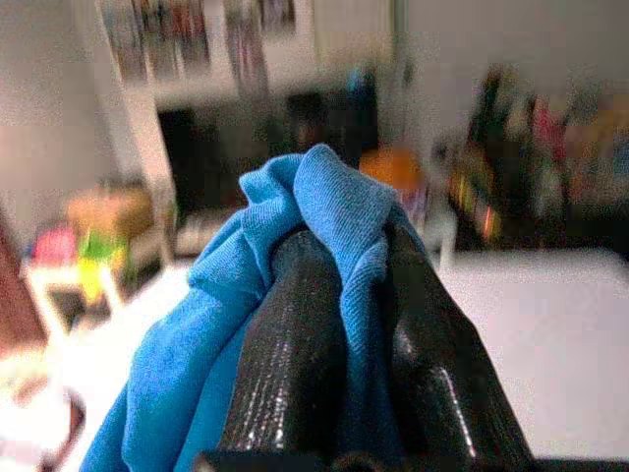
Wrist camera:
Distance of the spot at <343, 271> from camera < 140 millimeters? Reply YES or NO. YES
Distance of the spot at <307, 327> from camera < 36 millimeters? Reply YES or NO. NO
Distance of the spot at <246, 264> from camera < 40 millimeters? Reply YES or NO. NO
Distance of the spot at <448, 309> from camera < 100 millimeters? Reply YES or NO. YES
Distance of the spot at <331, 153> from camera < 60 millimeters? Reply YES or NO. NO
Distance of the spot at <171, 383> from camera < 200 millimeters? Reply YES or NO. YES
